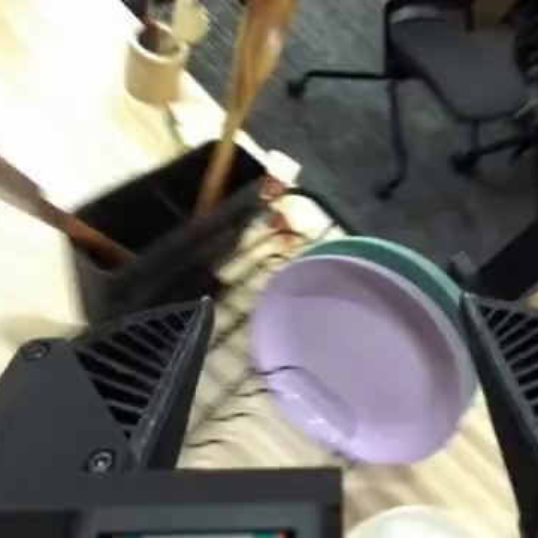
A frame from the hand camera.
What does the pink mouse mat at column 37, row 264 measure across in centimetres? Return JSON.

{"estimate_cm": null}

At which pixel can you see a plate, and how far away, in centimetres? Return JSON.

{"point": [356, 359], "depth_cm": 42.4}

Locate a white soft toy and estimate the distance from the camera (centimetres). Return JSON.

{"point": null, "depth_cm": null}

